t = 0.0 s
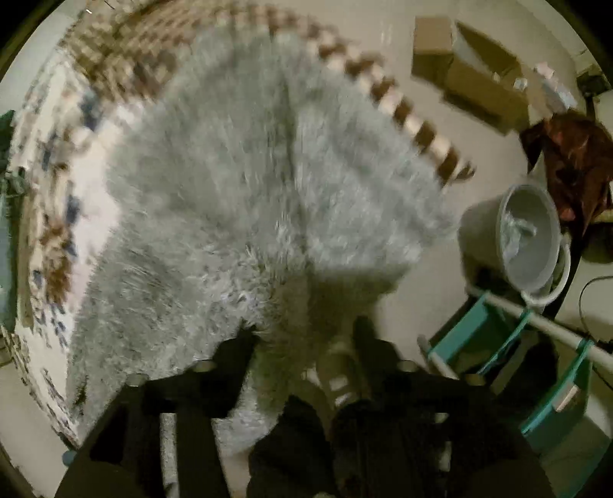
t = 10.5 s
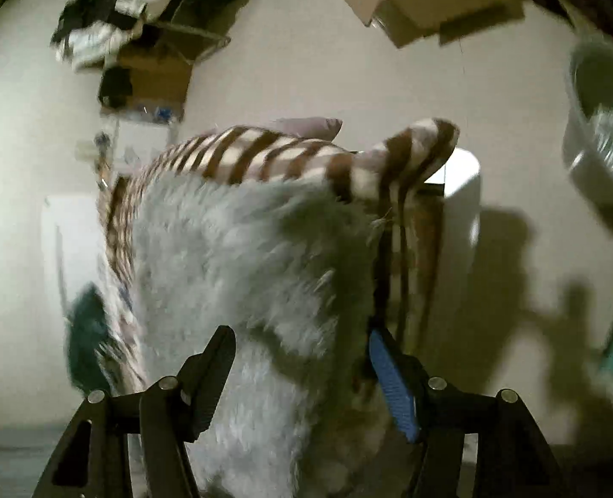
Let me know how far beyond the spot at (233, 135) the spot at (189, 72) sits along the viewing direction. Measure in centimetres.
118.4
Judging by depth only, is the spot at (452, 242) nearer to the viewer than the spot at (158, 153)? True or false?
True
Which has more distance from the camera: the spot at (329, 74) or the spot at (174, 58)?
spot at (174, 58)
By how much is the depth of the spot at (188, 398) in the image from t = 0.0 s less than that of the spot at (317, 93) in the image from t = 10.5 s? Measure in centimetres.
63.7
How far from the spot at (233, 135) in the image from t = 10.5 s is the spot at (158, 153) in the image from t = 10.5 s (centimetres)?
161.1
